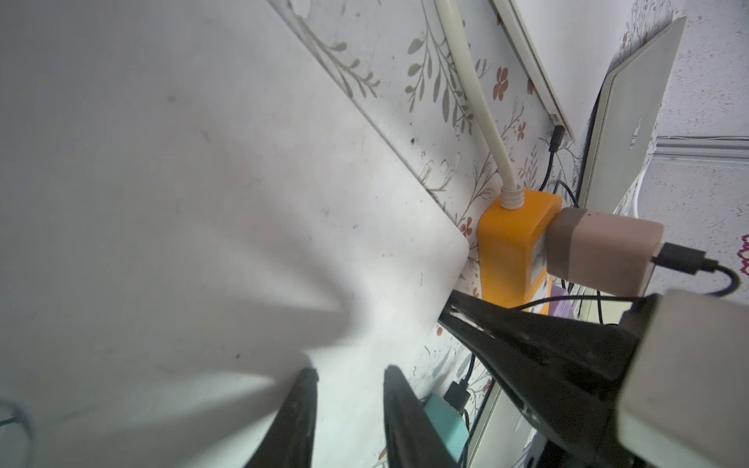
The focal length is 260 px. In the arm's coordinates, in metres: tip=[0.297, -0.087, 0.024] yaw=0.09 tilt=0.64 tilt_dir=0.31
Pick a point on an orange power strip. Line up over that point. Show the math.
Orange power strip: at (510, 250)
Spot straight below the gripper: (357, 379)
Gap right in the image ≈ 0.117 m
Gap up in the image ≈ 0.017 m
Image right, in the arm's axes = (cos(yaw), sin(yaw)) = (cos(0.09), sin(0.09)) = (0.996, 0.090)
Image up, in the arm's axes = (-sin(yaw), cos(yaw)) = (-0.090, 0.996)
Move = gap right × image right + gap up × image up = 0.117 × (0.996, 0.090) + 0.017 × (-0.090, 0.996) = (0.115, 0.027) m
Goal = tip + move = (0.297, -0.087) + (0.115, 0.027) = (0.412, -0.060) m
Length of the move = √(0.115² + 0.027²) = 0.118 m
Lined up to begin with (within 0.02 m)? 0.118 ≥ 0.02, so no
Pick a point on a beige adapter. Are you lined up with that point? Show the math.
Beige adapter: at (603, 250)
Spot straight below the gripper: (357, 379)
Gap right in the image ≈ 0.145 m
Gap up in the image ≈ 0.021 m
Image right, in the arm's axes = (cos(yaw), sin(yaw)) = (cos(0.09), sin(0.09)) = (0.996, 0.090)
Image up, in the arm's axes = (-sin(yaw), cos(yaw)) = (-0.090, 0.996)
Move = gap right × image right + gap up × image up = 0.145 × (0.996, 0.090) + 0.021 × (-0.090, 0.996) = (0.143, 0.034) m
Goal = tip + move = (0.297, -0.087) + (0.143, 0.034) = (0.440, -0.053) m
Length of the move = √(0.143² + 0.034²) = 0.147 m
Lined up (within 0.02 m)? 0.147 ≥ 0.02, so no
